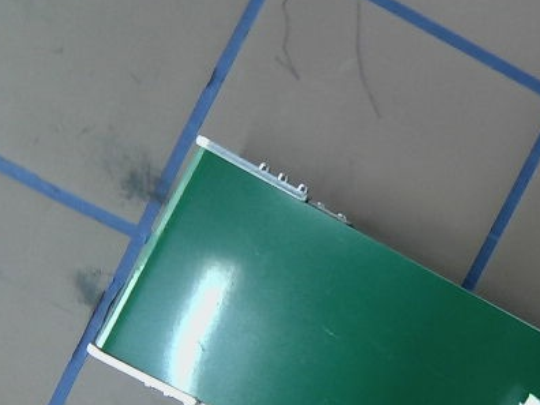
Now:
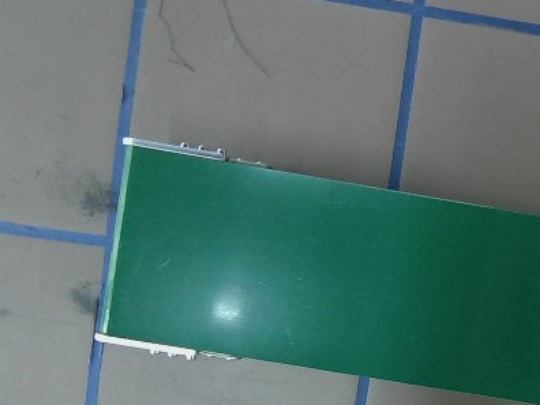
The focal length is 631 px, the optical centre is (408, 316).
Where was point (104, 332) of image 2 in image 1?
[100, 345]
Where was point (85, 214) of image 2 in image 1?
[122, 195]
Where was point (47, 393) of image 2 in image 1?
[10, 376]
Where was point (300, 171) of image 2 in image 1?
[376, 228]
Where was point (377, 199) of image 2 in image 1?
[458, 302]
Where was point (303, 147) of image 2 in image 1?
[388, 204]
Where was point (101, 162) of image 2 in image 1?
[160, 144]
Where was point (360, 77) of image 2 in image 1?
[476, 150]
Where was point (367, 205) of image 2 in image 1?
[445, 305]
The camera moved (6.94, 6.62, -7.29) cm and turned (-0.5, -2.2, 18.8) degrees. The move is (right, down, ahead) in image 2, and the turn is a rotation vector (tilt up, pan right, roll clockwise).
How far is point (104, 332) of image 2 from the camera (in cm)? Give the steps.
Same point in image 1: (100, 345)
Lens distortion: small
Without the rotation = (100, 345) rotated by (0.5, 2.2, -18.8) degrees = (154, 431)
Shift in y = 431 - 332 = 99 px
Pixels from centre = 431 - 316 = 115 px
Depth = (focal length · move down - pixels from centre · move ahead) / shift = (631 · 6.62 - 115 · (-7.29)) / 99 = (4177.22 - (-838.35)) / 99 = 5015.57 / 99 = 50.7 cm
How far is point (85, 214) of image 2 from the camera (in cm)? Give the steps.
Same point in image 1: (122, 195)
Lens distortion: small
Without the rotation = (122, 195) rotated by (0.5, 2.2, -18.8) degrees = (126, 285)
Shift in y = 285 - 214 = 71 px
Pixels from centre = 285 - 316 = -31 px
Depth = (focal length · move down - pixels from centre · move ahead) / shift = (631 · 6.62 - (-31) · (-7.29)) / 71 = (4177.22 - 225.99) / 71 = 3951.23 / 71 = 55.7 cm
